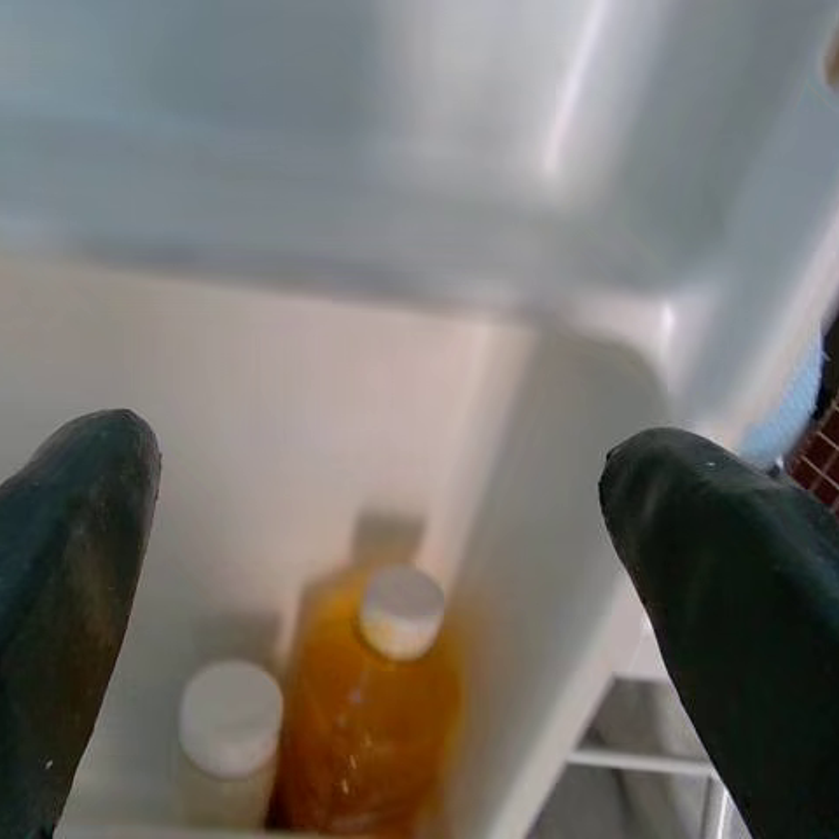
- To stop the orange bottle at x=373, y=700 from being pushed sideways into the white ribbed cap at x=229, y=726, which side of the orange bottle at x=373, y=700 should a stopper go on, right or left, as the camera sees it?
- left
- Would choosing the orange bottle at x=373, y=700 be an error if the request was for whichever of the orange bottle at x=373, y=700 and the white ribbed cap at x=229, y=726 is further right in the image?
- no
